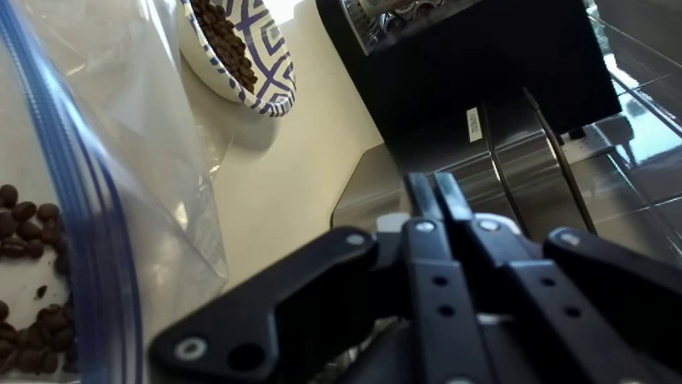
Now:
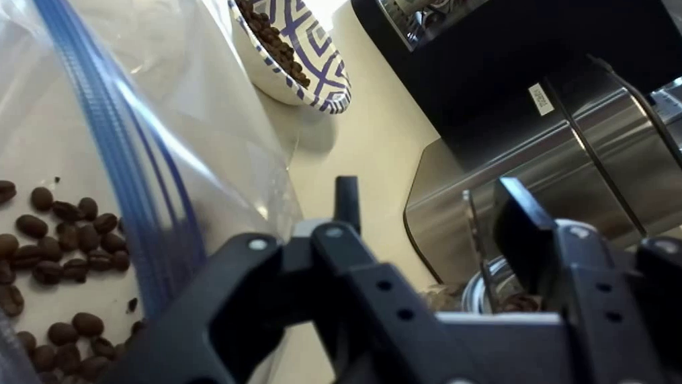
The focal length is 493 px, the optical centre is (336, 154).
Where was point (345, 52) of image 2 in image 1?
[299, 50]
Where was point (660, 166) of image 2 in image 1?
[560, 203]
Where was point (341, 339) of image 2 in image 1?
on the gripper
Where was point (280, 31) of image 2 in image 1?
[234, 25]
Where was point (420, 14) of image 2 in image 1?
[384, 16]
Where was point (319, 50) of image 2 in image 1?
[271, 49]
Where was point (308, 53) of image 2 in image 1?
[260, 50]
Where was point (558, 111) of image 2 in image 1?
[485, 141]
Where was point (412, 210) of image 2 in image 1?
[342, 213]
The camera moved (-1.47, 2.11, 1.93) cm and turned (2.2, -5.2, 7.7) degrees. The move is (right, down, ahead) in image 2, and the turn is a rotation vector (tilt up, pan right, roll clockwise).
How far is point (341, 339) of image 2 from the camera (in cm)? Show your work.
Match in image 1: it moves with the camera, so can't triangulate
Estimated depth ≈ 10.7 cm
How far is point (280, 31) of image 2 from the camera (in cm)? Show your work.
Match in image 1: (234, 25)
Lens distortion: small
Without the rotation = (234, 25) rotated by (-2.2, 5.2, -7.7) degrees = (266, 58)
Parallax in y = 58 - 31 = 27 px
Pixels from centre = 58 - 154 = -96 px
Depth = (focal length · move down - pixels from centre · move ahead) / parallax = (493 · 2.11 - (-96) · 1.93) / 27 = (1040.23 - (-185.28)) / 27 = 1225.51 / 27 = 45.4 cm
